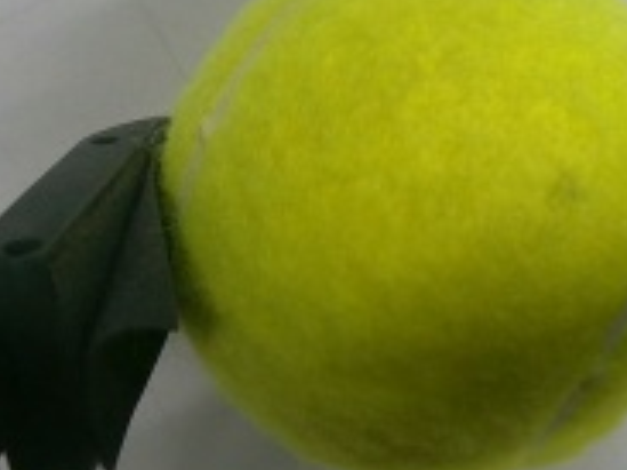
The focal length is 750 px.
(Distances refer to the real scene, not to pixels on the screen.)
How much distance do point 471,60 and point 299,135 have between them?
0.016 m

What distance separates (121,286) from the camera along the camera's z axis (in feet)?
0.232

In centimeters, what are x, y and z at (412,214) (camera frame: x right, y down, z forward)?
(0.8, -0.2, 5.9)

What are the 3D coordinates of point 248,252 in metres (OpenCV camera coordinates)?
(-0.005, 0.001, 0.065)

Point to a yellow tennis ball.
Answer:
[440,200]

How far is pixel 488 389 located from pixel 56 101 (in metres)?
0.088

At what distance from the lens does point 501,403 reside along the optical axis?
6.4 centimetres

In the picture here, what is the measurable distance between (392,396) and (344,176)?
0.064ft

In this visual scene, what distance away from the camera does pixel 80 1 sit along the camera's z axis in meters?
0.121

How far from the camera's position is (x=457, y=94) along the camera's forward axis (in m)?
0.059

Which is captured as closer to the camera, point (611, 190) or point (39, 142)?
point (611, 190)

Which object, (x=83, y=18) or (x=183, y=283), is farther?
(x=83, y=18)

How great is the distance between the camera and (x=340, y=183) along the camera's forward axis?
6.1cm

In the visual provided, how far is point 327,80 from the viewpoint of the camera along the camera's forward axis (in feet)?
0.207

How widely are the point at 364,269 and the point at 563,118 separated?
0.020 meters

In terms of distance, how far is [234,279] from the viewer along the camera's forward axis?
0.220 ft

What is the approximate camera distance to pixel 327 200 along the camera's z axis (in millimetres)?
61
